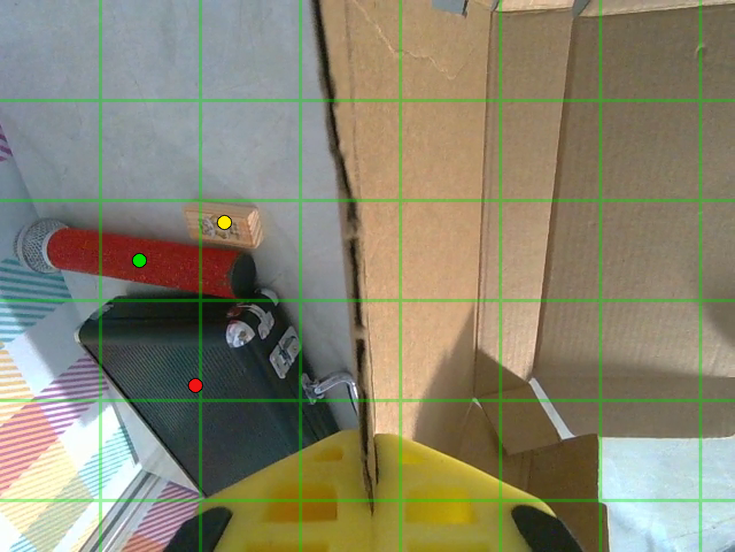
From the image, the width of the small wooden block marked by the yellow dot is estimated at 3.2cm.
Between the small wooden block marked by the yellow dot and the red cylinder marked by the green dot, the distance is 8.7cm.
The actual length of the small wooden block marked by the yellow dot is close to 6.1cm.
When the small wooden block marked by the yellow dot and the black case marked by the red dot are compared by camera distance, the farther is the black case.
